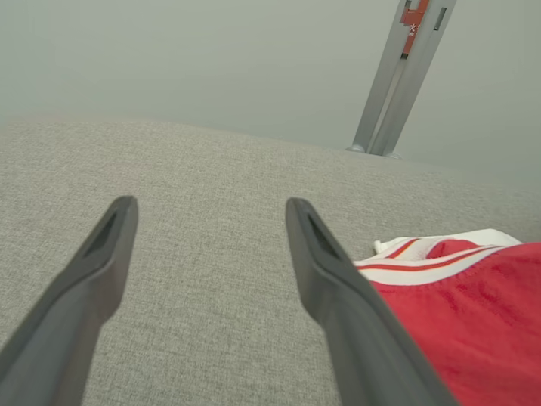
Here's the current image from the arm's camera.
The surface at x=212, y=68 — depth? Roughly is fine. 26 in
distance camera the surface at x=58, y=211
Roughly is fine. 10 in
How far off is the surface at x=393, y=363 from the surface at x=325, y=187? Roughly is fine. 11 in
How far away does the surface at x=244, y=48 sit from the point where this was shot? Roughly is fine. 26 in
Camera-to-surface at x=313, y=263 range? Roughly is fine. 3 in
Please verify whether the lens is less than 1 in from the surface at x=393, y=363. No
